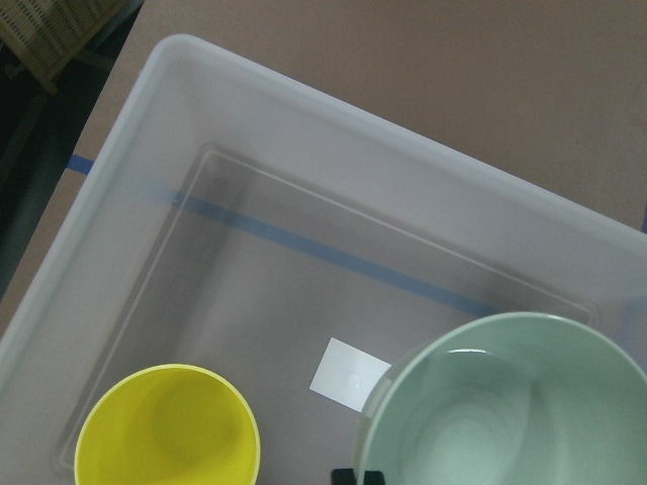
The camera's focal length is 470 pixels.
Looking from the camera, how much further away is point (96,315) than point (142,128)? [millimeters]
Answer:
37 mm, approximately.
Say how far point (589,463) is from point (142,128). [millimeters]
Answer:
Approximately 255 mm.
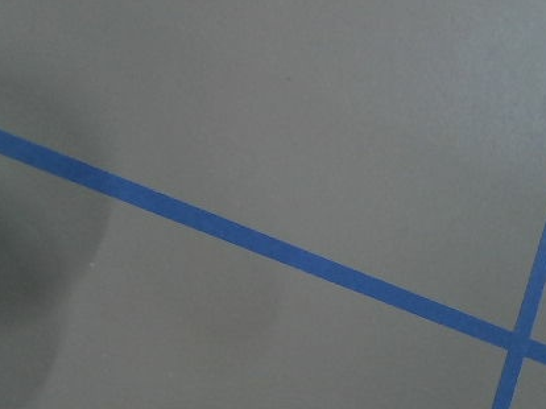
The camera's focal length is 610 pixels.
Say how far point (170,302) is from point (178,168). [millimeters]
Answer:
Approximately 62 mm.
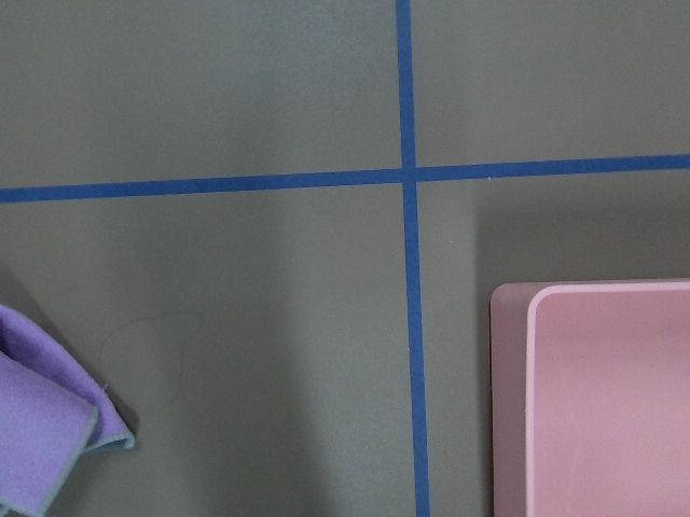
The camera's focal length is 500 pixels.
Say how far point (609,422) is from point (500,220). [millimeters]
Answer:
Approximately 166 mm.
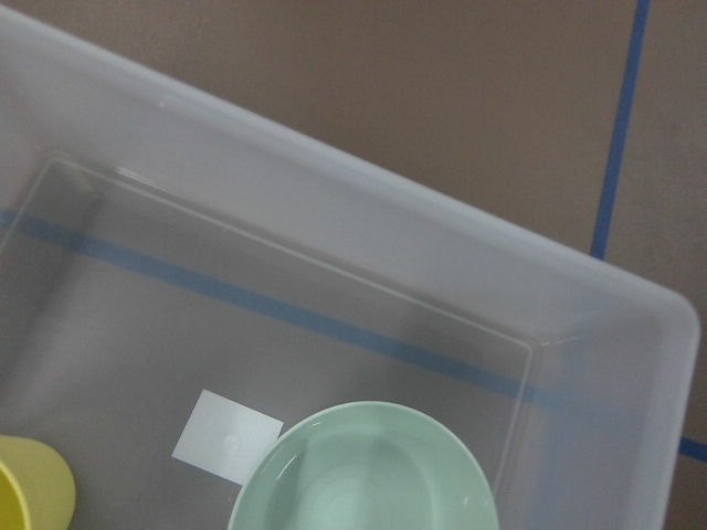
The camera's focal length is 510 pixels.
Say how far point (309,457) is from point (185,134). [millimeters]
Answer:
Approximately 167 mm.
